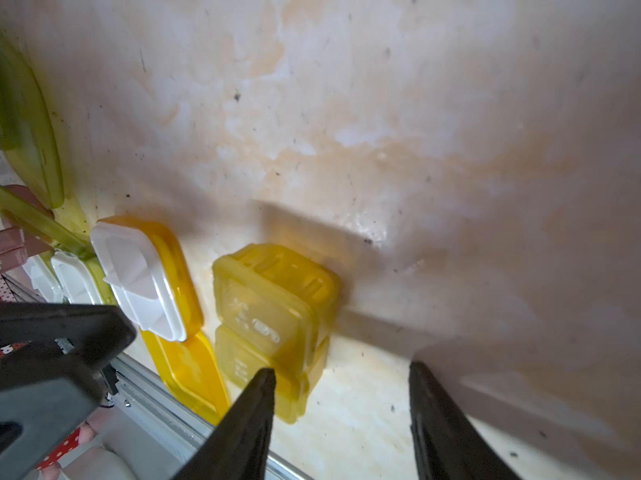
### what is distance of pixel (115, 288) to the camera
Give it in cm. Just the number.
18

### Camera-to-pixel (494, 259) range? Give it in cm. Just the number.
7

### Of pixel (166, 430) and pixel (122, 334), which one is farther from the camera?
pixel (166, 430)

### Is pixel (602, 366) farther from the camera than pixel (181, 82)?
nope

### Give the depth of pixel (60, 57) relative to the camera. Give it in cm. Just the number.
15

